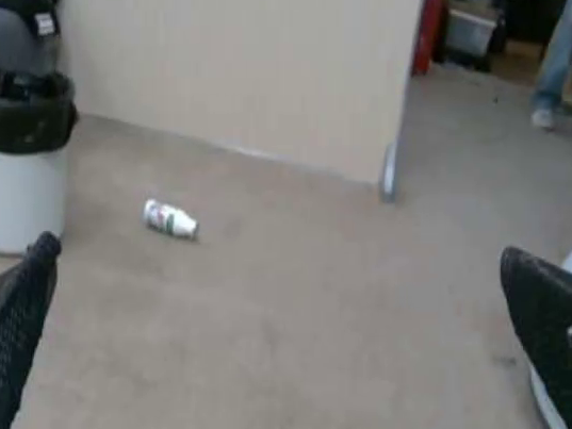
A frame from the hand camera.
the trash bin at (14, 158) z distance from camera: 1013 mm.
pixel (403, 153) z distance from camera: 2248 mm.
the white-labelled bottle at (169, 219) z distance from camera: 1277 mm.
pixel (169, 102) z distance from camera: 1876 mm.
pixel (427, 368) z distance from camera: 1050 mm.
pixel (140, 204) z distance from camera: 1402 mm.
